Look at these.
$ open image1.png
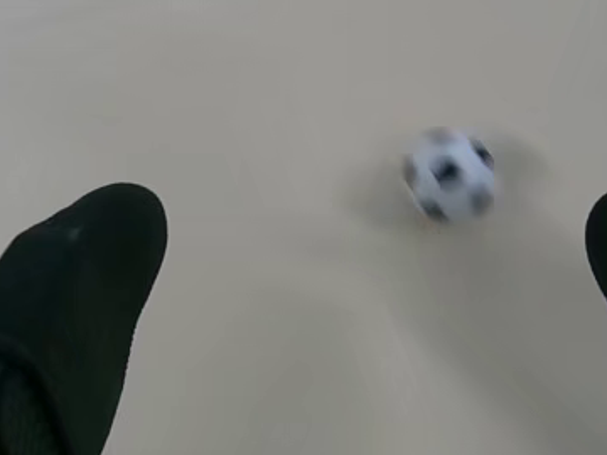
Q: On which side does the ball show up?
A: right
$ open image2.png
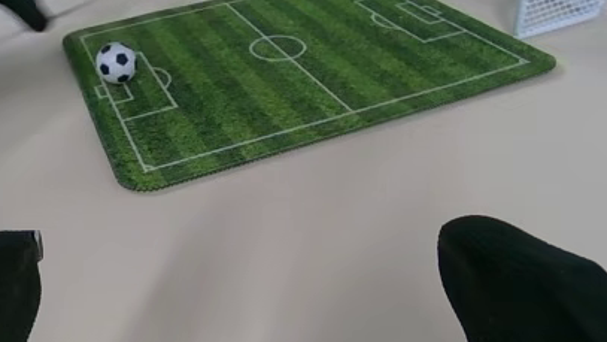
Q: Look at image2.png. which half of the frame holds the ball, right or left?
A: left
